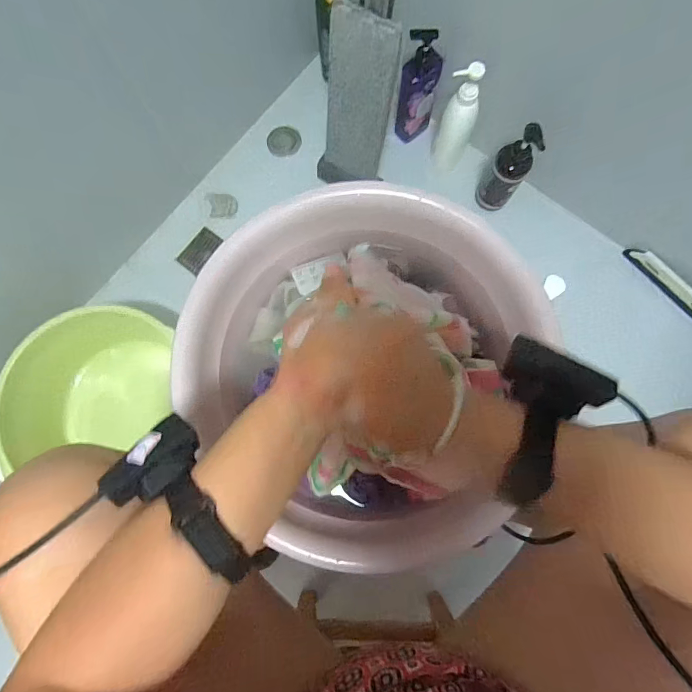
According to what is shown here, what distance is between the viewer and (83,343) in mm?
828

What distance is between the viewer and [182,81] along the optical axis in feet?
2.609

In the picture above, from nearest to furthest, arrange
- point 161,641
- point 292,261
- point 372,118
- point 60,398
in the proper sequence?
1. point 161,641
2. point 292,261
3. point 372,118
4. point 60,398

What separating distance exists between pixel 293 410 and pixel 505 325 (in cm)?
30.6

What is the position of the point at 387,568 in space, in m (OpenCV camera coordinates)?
(0.042, 0.227, 0.428)

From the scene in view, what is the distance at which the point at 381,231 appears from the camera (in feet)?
1.695

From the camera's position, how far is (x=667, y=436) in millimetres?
340

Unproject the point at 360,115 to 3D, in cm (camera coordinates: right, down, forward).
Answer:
(2.5, -40.4, 73.8)

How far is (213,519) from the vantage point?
0.274m

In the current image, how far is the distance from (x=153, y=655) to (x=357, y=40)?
0.748 metres

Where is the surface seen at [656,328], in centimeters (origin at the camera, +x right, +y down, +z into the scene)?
(67.2, -3.8, 91.1)

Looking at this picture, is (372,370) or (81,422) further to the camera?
(81,422)

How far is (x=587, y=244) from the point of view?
92.0 centimetres

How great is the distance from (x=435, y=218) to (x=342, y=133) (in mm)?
422

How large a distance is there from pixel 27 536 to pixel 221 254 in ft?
1.002

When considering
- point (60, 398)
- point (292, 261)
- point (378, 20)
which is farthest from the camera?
point (60, 398)

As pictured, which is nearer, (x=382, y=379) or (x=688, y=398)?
(x=382, y=379)

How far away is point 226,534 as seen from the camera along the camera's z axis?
276 millimetres

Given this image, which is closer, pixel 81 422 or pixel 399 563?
pixel 399 563

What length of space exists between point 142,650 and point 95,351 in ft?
2.381

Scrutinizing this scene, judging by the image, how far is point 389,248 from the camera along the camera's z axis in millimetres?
530

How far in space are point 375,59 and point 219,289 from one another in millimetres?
440

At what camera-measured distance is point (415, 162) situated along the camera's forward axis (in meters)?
0.960
